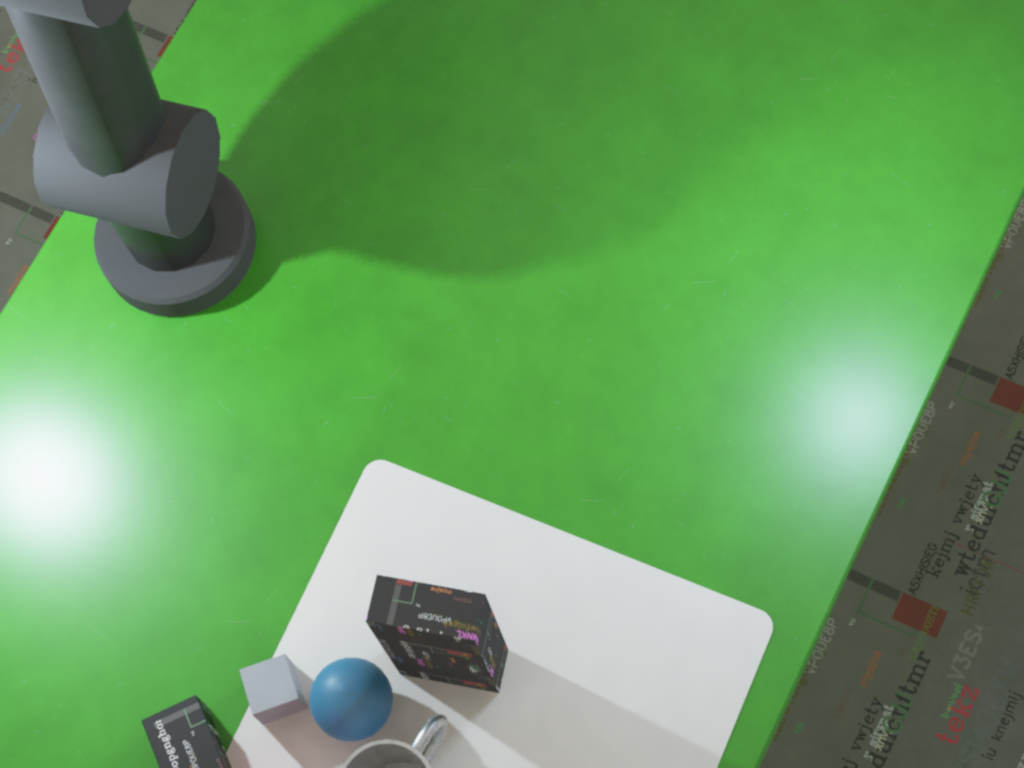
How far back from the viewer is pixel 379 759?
5.185 feet

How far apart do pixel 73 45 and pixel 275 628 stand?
0.510 metres

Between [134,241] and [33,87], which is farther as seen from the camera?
[33,87]

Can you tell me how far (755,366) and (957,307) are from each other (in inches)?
7.06

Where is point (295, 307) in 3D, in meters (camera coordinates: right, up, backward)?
(-0.191, 0.067, -1.768)

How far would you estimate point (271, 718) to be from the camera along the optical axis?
1.624 meters

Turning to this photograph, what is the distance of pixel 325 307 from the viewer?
5.791ft

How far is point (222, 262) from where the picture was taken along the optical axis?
1752 millimetres

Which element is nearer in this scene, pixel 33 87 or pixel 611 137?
pixel 611 137

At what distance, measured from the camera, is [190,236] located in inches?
67.68

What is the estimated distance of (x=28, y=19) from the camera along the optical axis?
1427mm

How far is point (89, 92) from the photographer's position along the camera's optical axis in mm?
1498

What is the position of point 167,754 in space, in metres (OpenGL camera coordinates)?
(-0.273, -0.294, -1.592)

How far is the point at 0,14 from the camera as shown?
9.617 feet

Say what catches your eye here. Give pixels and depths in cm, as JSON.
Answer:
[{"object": "box", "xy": [438, 633], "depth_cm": 146.8}, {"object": "mug", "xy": [401, 751], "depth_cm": 156.0}]

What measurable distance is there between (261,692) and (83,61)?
514mm

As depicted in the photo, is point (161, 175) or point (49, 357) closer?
point (161, 175)

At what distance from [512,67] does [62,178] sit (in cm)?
44.3
